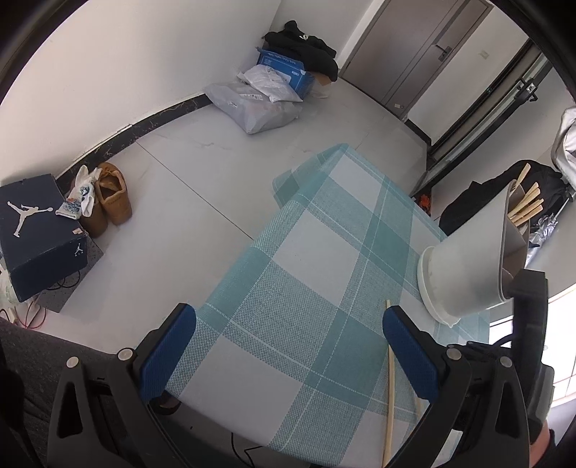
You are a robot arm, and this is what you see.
If I'm looking through this camera, how far away is the surface at 237,284?
Options: 79 mm | 169 mm
169 mm
The surface at 209,203 and the surface at 133,325: which of them is farther from the lens?
Options: the surface at 133,325 | the surface at 209,203
the surface at 209,203
Which one is farther, camera-wise: the surface at 422,148 or the surface at 248,189?
Options: the surface at 248,189 | the surface at 422,148
the surface at 422,148
The surface at 259,161 is how far from the camera?
Options: 846 mm | 1739 mm
846 mm
Straight-line distance, the surface at 259,83 to the surface at 422,148?
Options: 1042 mm | 1752 mm
1752 mm
Looking at this photo, what's the depth of the surface at 259,83?
Options: 881 mm | 419 mm
881 mm
Straight-line distance, the surface at 248,189 to the surface at 209,203?
Options: 157 mm | 277 mm
157 mm
